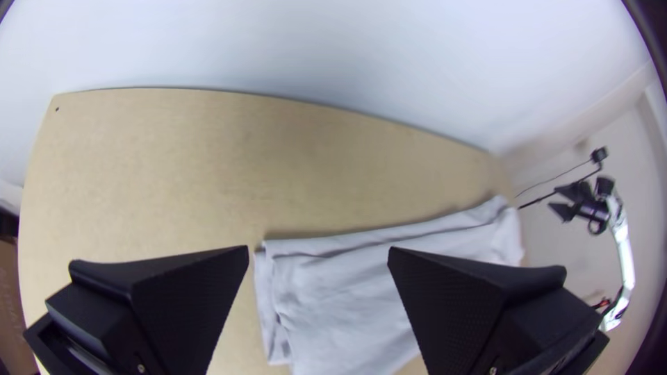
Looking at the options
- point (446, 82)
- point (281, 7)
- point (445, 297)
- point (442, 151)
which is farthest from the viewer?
point (442, 151)

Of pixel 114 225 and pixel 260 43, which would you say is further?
pixel 260 43

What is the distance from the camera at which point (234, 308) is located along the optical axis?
0.20m

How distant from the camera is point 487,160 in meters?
0.62

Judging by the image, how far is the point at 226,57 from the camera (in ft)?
0.80

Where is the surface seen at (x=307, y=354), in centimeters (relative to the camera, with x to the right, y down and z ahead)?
(-1.2, 17.6, 21.3)

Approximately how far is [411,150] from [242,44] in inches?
13.00

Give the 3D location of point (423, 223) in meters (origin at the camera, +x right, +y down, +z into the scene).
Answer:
(0.169, 0.053, 0.359)

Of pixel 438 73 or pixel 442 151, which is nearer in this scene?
pixel 438 73

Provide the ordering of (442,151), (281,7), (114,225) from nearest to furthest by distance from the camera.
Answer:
1. (114,225)
2. (281,7)
3. (442,151)

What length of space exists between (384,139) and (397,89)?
0.09 m

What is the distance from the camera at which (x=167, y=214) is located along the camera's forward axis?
0.20 metres

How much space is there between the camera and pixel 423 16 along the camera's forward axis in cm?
21.8

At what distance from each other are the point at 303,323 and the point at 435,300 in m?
0.20

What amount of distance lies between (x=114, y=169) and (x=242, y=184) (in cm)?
14.9

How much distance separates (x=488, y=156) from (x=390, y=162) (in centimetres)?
51.4

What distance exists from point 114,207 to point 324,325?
0.26 m

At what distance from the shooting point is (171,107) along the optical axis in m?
0.23

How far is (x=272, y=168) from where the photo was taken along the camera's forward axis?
27.2 cm

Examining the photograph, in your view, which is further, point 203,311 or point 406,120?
point 406,120

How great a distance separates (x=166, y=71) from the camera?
0.23m

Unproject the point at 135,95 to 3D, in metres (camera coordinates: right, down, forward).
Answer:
(-0.225, -0.117, 0.214)

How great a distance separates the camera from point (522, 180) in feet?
3.32
